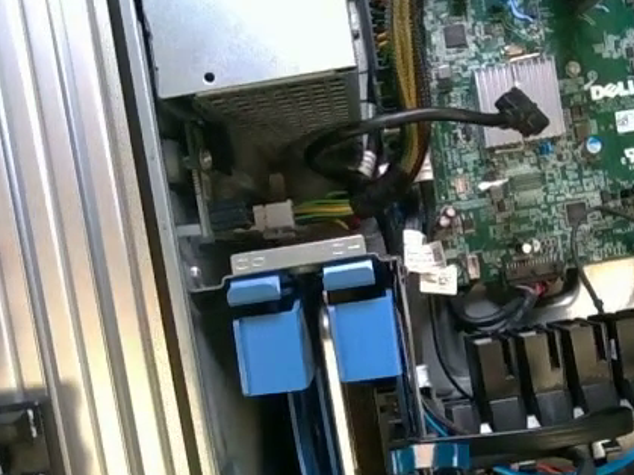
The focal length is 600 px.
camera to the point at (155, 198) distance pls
18.8 cm

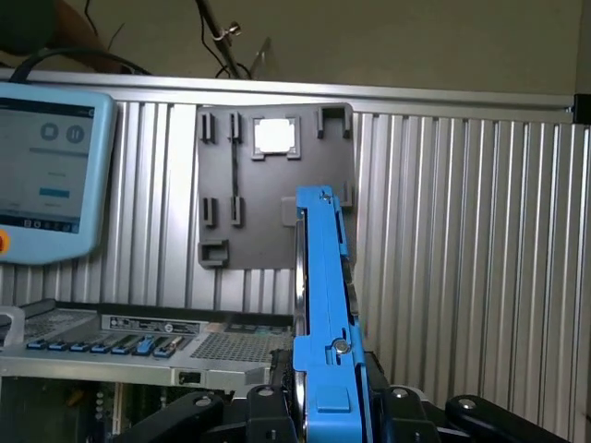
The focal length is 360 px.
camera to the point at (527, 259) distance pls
47.9 cm

